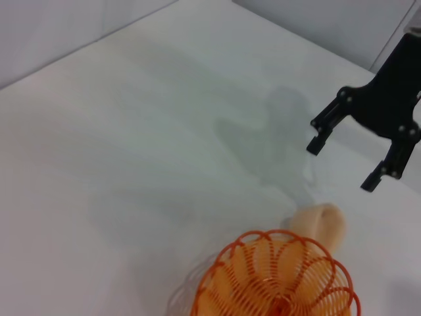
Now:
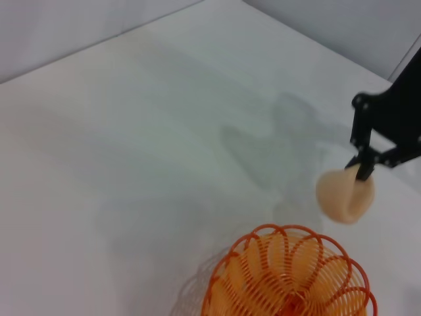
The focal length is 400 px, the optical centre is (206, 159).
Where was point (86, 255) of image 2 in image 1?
[75, 270]
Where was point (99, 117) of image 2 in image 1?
[82, 127]
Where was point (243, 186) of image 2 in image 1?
[229, 188]
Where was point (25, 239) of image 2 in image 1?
[13, 258]
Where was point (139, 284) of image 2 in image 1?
[130, 295]
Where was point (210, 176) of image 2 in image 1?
[196, 180]
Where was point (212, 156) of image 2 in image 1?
[197, 159]
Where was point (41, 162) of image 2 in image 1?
[25, 177]
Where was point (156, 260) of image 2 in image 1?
[146, 269]
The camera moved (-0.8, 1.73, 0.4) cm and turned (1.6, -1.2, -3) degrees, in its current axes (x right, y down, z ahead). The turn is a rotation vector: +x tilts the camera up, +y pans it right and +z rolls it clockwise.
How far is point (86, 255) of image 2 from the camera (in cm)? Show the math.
Same point in image 1: (75, 270)
Lens distortion: small
Corrected for the turn = (75, 270) rotated by (-1.6, 1.2, 3) degrees = (77, 274)
Shift in y = 274 - 255 = 19 px
Pixels from centre = 274 - 159 = 115 px
Depth = (focal length * move down - pixels from centre * move ahead) / shift = (400 * 1.73 - 115 * 0.4) / 19 = (692 - 46) / 19 = 646 / 19 = 34.0 cm
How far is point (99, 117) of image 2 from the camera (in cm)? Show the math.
Same point in image 1: (82, 127)
Lens distortion: small
Corrected for the turn = (82, 127) rotated by (-1.6, 1.2, 3) degrees = (93, 132)
Shift in y = 132 - 117 = 15 px
Pixels from centre = 132 - 159 = -27 px
Depth = (focal length * move down - pixels from centre * move ahead) / shift = (400 * 1.73 - (-27) * 0.4) / 15 = (692 - (-10.8)) / 15 = 702.8 / 15 = 46.9 cm
